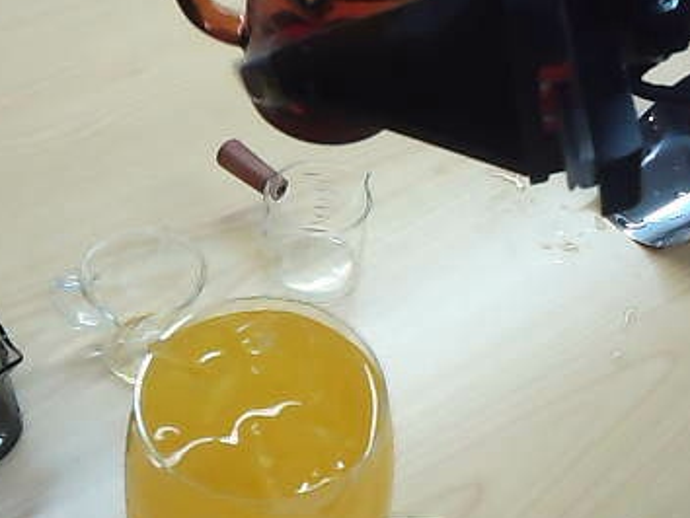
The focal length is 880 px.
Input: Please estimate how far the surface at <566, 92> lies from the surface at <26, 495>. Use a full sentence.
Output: Going straight from the surface at <566, 92> to the surface at <26, 495> covers 32.4 cm.
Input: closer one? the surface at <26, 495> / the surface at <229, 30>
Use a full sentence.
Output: Between the surface at <26, 495> and the surface at <229, 30>, the one closer to the camera is the surface at <229, 30>.
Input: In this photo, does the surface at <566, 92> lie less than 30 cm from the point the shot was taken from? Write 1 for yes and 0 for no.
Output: 1
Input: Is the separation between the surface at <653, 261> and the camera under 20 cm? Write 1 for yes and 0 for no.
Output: 0
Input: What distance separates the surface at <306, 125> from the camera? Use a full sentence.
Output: Looking through the camera, the surface at <306, 125> is about 26.1 cm away.
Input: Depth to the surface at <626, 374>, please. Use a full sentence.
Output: The distance between the lens and the surface at <626, 374> is 49.4 cm.
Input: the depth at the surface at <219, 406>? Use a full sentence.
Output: Measured from the camera, the surface at <219, 406> is 21.6 cm away.
